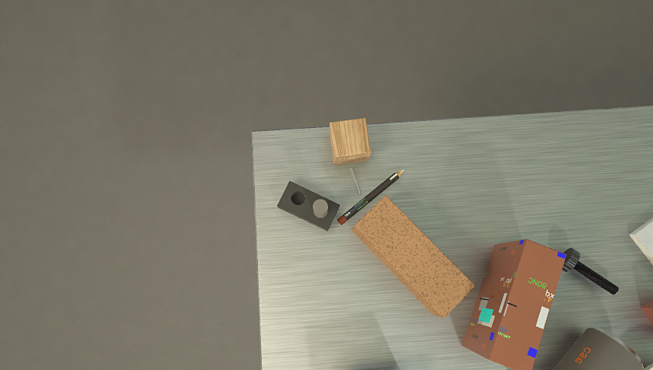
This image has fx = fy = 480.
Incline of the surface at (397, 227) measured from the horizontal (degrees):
0 deg
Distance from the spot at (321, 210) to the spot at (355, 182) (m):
0.08 m
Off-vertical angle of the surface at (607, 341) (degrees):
47 deg
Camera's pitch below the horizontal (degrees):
79 deg
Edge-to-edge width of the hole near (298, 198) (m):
0.02 m
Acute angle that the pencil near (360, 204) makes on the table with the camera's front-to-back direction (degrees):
50 deg
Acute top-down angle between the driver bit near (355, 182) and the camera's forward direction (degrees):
19 deg
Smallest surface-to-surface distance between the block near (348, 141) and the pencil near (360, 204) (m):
0.03 m
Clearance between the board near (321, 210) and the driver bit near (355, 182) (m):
0.03 m
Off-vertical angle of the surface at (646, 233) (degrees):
90 deg
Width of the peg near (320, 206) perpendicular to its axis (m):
0.02 m
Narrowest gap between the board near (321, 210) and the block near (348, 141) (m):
0.05 m
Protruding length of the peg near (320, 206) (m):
0.04 m
